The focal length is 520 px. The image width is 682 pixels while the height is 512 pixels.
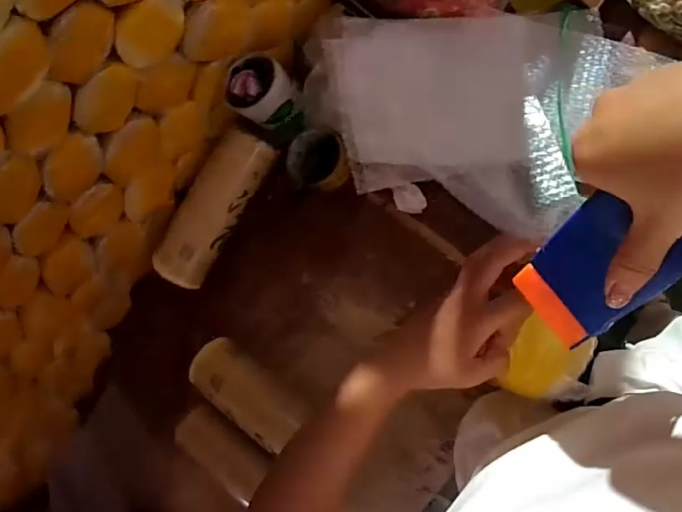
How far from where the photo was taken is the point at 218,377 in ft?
2.247

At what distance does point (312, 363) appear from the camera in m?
0.718

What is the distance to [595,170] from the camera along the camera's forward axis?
18.3cm

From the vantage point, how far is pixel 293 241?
0.730 metres

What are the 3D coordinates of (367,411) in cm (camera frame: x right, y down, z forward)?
(1.6, 11.4, 36.9)

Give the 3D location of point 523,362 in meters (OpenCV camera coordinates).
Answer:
(0.130, 0.078, 0.351)

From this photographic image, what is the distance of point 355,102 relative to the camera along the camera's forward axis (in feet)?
1.972

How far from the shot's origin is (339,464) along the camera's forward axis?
372 mm

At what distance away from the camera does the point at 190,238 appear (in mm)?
733

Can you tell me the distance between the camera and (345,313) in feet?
2.301

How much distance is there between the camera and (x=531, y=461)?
31.2cm

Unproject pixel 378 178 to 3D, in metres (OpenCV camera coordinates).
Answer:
(0.043, -0.092, 0.608)
